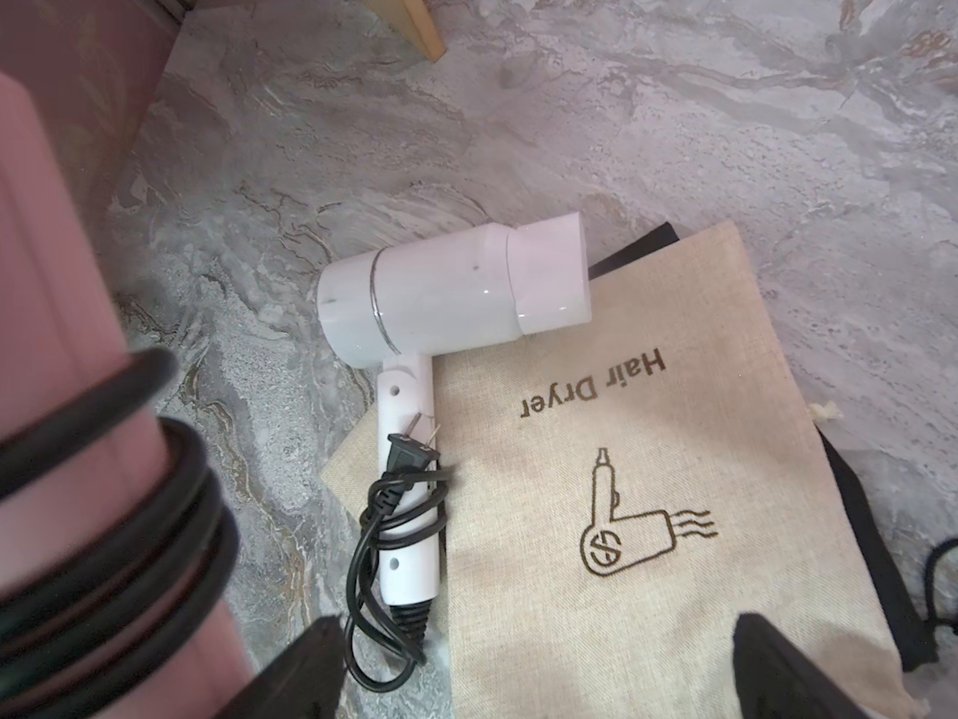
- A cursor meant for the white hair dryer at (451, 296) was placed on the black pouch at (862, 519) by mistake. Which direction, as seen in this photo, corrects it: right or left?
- Left
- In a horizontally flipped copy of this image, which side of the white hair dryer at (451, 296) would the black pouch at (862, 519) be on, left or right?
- Left
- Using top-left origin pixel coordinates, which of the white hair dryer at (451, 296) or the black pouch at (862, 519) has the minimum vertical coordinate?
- The white hair dryer
